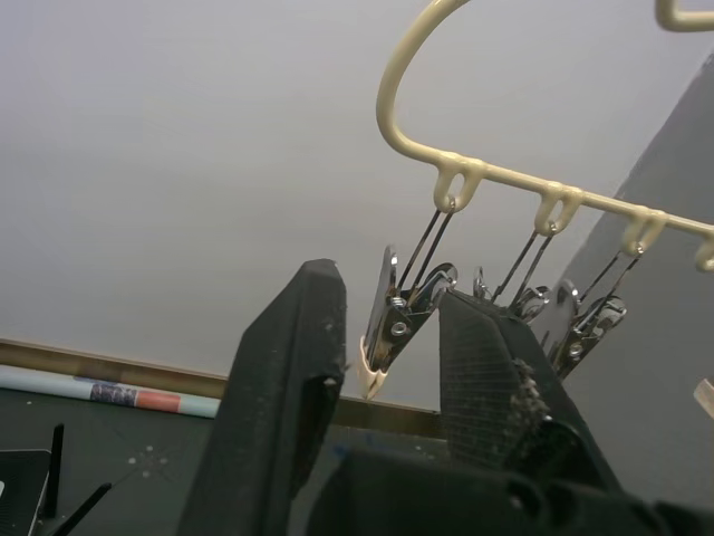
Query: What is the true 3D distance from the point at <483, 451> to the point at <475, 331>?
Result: about 2.2 centimeters
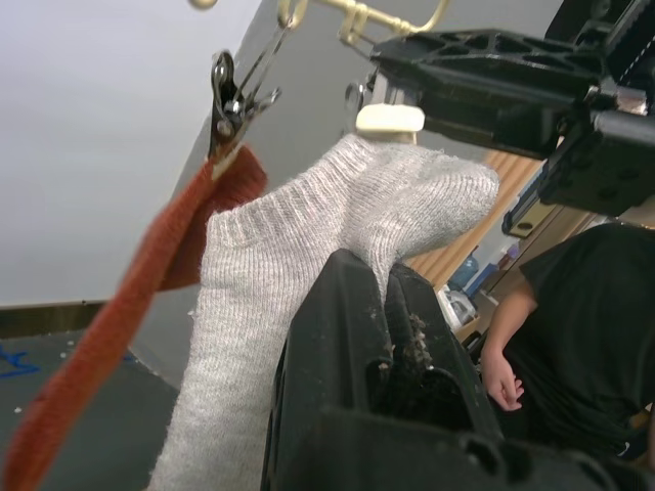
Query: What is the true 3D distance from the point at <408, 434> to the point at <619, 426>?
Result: about 109.6 centimeters
